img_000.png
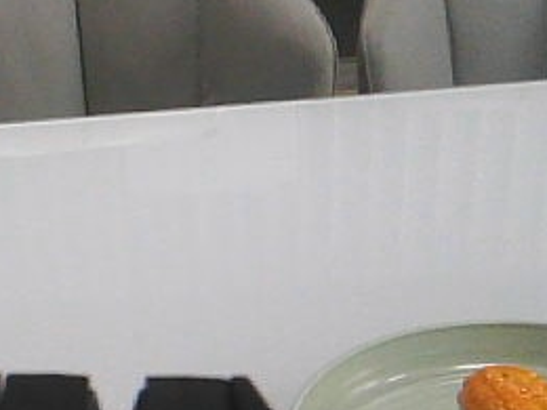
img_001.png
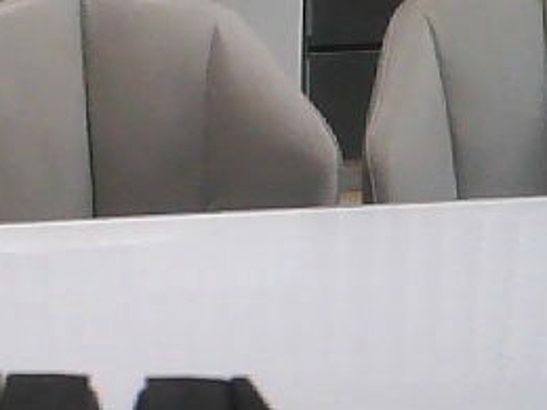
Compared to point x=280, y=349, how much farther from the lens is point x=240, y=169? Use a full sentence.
Along the viewing axis, point x=240, y=169 lies beyond point x=280, y=349 by 49 centimeters.
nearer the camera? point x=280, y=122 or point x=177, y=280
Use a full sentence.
In the depth comparison of point x=280, y=122 and point x=177, y=280, the closer one is point x=177, y=280.
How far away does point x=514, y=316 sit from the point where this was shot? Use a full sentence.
Judging by eye, point x=514, y=316 is 69 centimeters from the camera.
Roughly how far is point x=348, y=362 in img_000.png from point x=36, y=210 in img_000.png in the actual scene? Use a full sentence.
Going straight from point x=348, y=362 in img_000.png to point x=36, y=210 in img_000.png covers 31 centimeters.
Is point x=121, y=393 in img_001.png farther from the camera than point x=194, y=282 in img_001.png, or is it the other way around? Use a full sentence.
Comparing point x=194, y=282 in img_001.png and point x=121, y=393 in img_001.png, the more distant object is point x=194, y=282 in img_001.png.
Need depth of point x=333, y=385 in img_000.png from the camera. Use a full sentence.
Measured from the camera, point x=333, y=385 in img_000.png is 43 centimeters away.
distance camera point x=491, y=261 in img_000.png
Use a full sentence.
Relative to the camera, point x=491, y=261 in img_000.png sits at a depth of 60 centimeters.
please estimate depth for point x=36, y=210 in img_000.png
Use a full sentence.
From the lens, point x=36, y=210 in img_000.png is about 68 centimeters away.
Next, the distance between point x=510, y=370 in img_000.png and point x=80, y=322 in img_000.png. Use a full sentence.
As the crow flies, point x=510, y=370 in img_000.png to point x=80, y=322 in img_000.png is 23 centimeters.
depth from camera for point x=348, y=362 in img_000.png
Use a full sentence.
Point x=348, y=362 in img_000.png is at a depth of 44 centimeters.
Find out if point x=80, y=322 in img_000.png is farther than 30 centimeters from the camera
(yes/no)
Yes
